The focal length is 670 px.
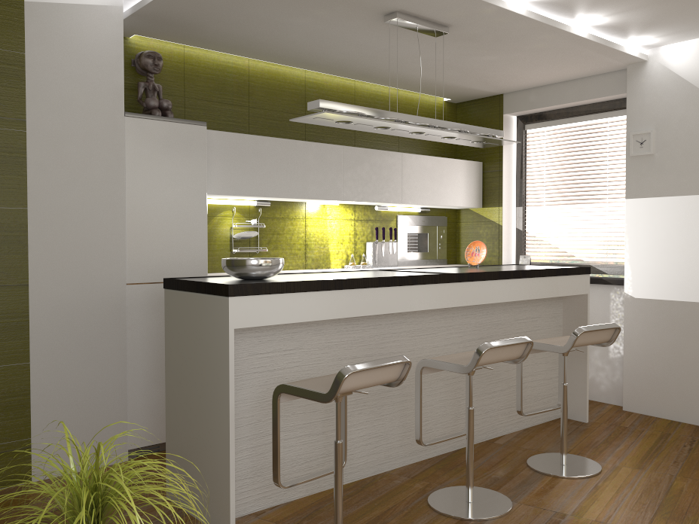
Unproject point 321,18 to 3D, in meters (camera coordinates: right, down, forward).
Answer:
(-0.17, -1.47, 4.04)

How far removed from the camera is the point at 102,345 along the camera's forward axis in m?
3.92

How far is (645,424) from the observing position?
4.77 m

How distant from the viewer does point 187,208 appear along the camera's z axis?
4.24 metres

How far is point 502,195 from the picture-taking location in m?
6.14

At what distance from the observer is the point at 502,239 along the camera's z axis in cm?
615

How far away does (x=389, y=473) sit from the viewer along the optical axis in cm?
379

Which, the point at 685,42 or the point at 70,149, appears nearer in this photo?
the point at 70,149

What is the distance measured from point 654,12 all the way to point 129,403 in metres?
4.03

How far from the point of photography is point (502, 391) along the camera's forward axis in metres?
4.51

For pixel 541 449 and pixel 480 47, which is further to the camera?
pixel 480 47

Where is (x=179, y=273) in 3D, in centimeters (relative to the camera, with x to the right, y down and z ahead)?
(-107, 7, 422)

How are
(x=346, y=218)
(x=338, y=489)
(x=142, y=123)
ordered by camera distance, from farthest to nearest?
(x=346, y=218)
(x=142, y=123)
(x=338, y=489)

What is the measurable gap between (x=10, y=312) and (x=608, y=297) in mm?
4278

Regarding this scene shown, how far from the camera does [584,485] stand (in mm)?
3595

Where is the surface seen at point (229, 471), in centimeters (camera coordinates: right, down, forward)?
(-53, 92, 295)

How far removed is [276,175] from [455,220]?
2.36m

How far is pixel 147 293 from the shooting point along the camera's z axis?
13.4ft

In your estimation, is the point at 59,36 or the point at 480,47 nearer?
the point at 59,36

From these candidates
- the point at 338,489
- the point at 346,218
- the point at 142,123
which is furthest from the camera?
the point at 346,218

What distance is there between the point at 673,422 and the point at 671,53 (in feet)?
8.81

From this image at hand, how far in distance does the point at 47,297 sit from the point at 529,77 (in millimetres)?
4007

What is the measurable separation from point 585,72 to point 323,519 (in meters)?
4.01
